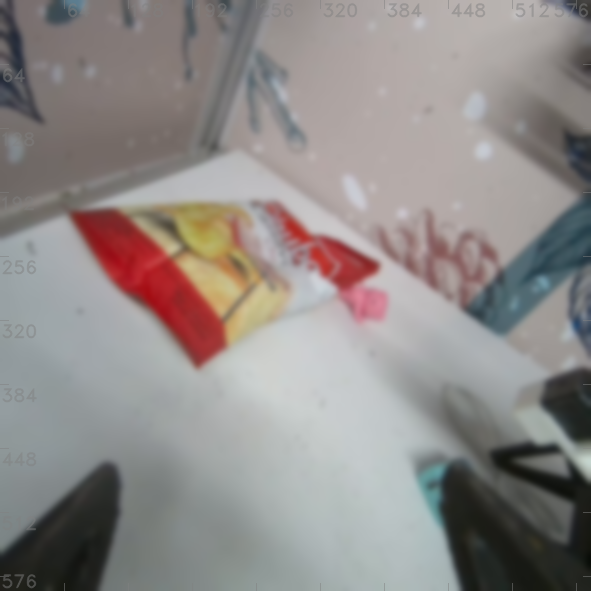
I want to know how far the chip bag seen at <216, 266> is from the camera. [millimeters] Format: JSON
{"result_mm": 266}
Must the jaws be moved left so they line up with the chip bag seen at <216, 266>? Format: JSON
{"result": true}
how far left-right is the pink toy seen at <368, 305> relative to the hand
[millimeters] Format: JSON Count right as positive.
{"right_mm": 114}
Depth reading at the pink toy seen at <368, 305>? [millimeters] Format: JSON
{"result_mm": 405}
